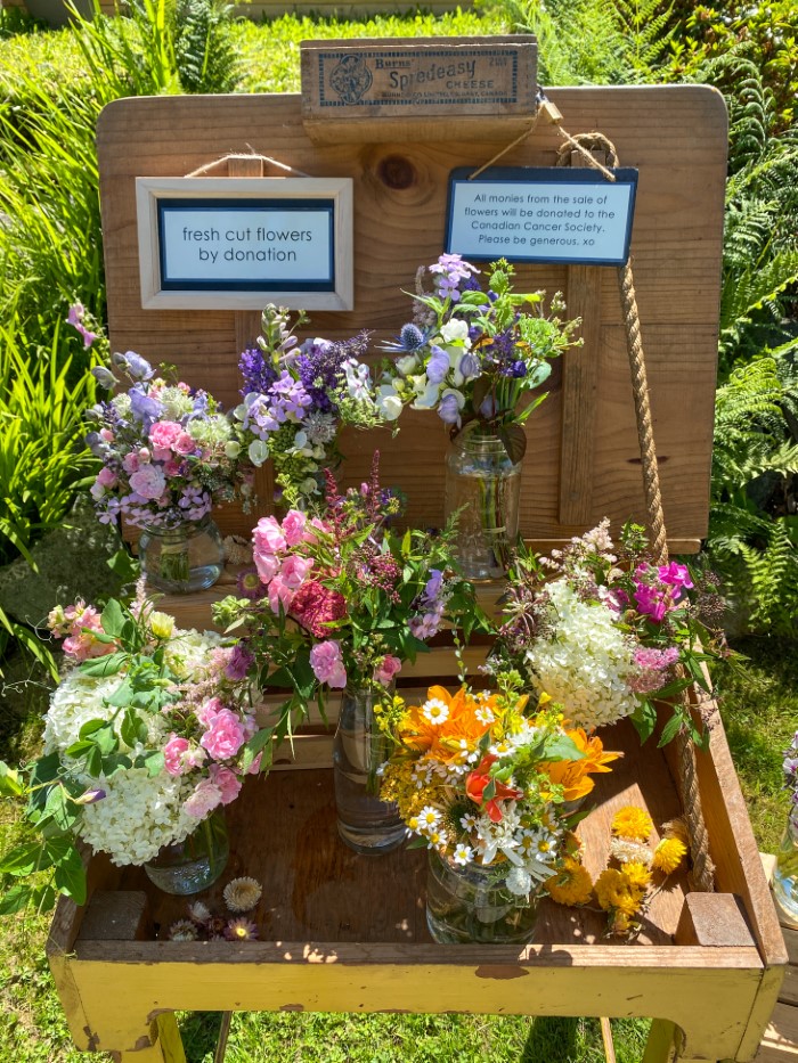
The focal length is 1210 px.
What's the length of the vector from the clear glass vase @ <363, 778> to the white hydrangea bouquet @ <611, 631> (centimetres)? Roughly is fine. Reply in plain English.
Best guess: 29 cm.
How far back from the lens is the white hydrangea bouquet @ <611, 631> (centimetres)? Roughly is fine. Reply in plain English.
About 110 cm.
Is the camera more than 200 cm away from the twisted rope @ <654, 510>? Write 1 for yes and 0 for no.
0
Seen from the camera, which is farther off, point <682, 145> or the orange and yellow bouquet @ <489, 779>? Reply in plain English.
My answer is point <682, 145>.
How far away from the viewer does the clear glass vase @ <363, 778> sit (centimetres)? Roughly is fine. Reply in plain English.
Looks like 119 cm.
